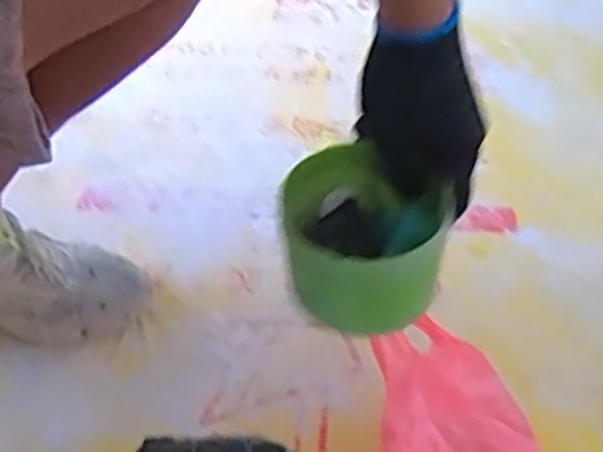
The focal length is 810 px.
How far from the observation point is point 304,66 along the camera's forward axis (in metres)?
1.134

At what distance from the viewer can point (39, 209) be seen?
92.8 centimetres

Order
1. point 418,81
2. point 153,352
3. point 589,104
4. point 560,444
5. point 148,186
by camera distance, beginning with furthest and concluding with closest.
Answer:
point 589,104 > point 148,186 > point 153,352 > point 560,444 > point 418,81

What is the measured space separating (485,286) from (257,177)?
0.302m

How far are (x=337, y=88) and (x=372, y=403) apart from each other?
485mm

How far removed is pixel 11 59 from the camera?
51.8 centimetres

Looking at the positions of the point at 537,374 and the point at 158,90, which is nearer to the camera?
the point at 537,374

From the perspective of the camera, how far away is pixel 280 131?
3.373ft

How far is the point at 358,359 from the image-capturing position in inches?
30.90

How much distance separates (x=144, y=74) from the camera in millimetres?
1120

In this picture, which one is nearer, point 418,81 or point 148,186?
point 418,81

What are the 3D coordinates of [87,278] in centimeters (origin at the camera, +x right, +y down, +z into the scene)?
(-20.8, 5.2, 79.9)

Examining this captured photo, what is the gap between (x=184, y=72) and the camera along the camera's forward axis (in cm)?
112.3

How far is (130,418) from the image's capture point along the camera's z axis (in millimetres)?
737

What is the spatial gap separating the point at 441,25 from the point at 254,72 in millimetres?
644

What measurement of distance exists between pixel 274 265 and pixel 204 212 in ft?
0.382

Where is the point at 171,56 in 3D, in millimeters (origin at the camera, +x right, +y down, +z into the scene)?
(-176, -230, 1147)

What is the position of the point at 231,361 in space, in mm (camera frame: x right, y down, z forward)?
(-69, 133, 789)

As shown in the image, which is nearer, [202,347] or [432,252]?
[432,252]

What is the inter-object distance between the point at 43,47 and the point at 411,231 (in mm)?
264

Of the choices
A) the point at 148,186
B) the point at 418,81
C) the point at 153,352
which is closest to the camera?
the point at 418,81

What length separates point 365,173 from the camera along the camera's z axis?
1.957 feet

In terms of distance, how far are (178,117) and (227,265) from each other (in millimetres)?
246
